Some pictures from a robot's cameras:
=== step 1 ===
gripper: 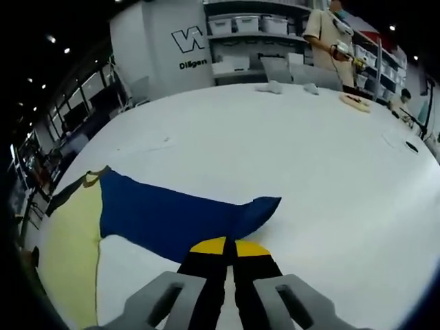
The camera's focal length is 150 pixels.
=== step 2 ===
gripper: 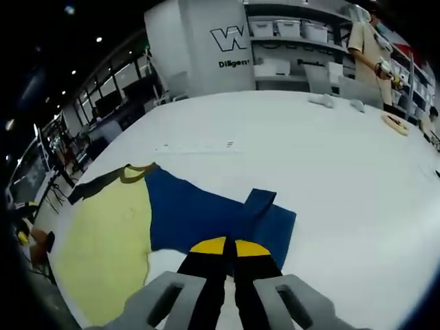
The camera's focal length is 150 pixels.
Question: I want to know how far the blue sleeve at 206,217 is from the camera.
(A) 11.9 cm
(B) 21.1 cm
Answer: (B)

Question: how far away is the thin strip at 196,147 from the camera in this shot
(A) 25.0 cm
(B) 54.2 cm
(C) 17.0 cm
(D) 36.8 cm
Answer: (D)

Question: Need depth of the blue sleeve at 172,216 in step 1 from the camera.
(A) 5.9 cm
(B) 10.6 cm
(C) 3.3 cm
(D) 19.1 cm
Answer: (D)

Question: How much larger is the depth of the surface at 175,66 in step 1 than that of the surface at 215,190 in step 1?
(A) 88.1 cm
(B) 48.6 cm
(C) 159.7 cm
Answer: (C)

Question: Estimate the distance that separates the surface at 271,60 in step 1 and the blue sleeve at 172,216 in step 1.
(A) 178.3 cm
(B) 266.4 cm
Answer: (A)

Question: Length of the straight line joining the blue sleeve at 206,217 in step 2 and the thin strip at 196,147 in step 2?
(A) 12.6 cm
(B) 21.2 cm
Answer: (B)

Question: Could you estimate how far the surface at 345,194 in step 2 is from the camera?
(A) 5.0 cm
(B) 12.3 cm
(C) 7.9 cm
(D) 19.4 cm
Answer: (D)

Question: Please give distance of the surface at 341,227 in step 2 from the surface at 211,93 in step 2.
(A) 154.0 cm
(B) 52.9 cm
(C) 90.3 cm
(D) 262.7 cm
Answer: (D)

